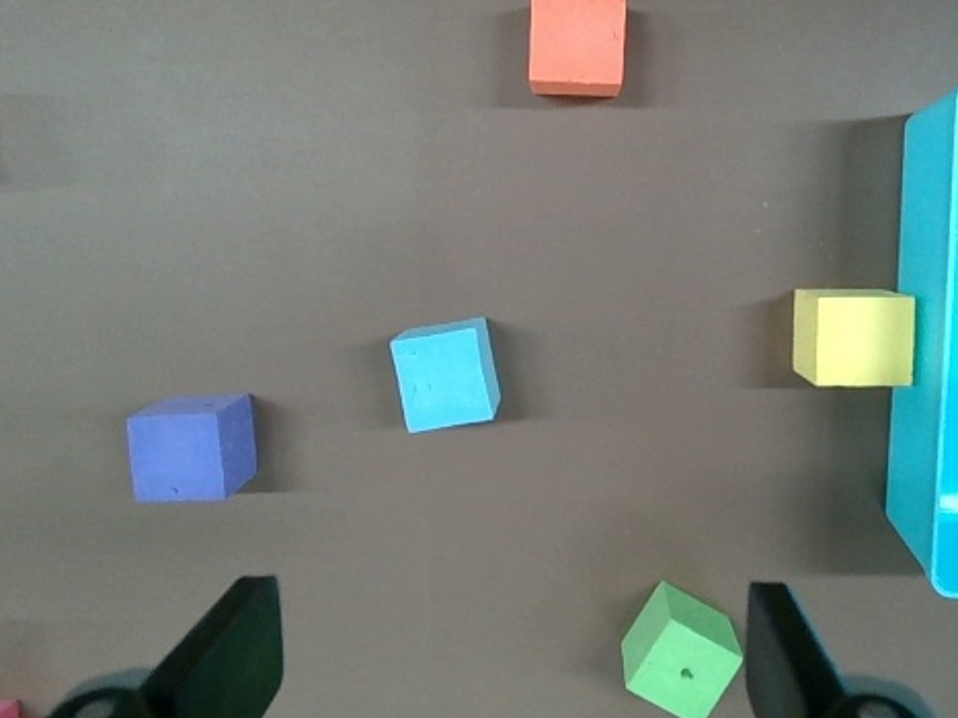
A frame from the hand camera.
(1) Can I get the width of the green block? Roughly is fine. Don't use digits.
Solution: eight centimetres
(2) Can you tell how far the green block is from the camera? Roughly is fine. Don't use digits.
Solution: fifty-four centimetres
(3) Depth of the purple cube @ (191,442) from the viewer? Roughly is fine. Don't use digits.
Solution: fifty-three centimetres
